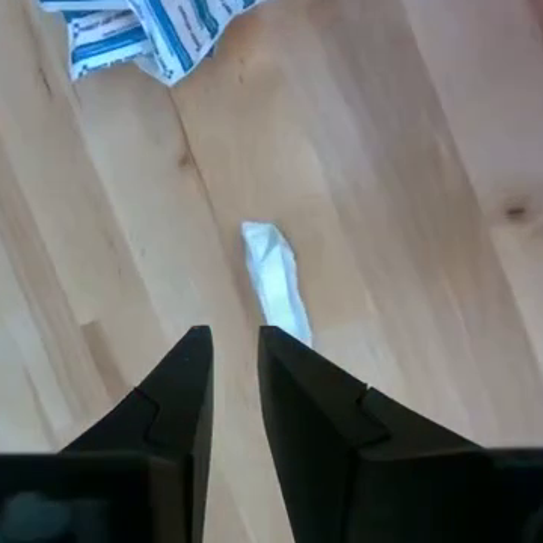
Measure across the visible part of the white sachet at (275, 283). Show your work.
Actual span ~ 1.7 cm
Edges: (254, 289), (297, 278)
Span in the image = sqrt((297 - 254)**2 + (289 - 278)**2) = 44 px
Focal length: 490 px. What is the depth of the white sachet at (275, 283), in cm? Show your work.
Distance = focal length * actual span / span in the image = 490 * 1.7 / 44 = 18.9 cm
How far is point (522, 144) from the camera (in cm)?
15.4
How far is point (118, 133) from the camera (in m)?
0.210
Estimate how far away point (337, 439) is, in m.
0.066
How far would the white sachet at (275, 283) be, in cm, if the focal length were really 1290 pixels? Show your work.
Distance = focal length * actual span / span in the image = 1290 * 1.7 / 44 = 49.8 cm
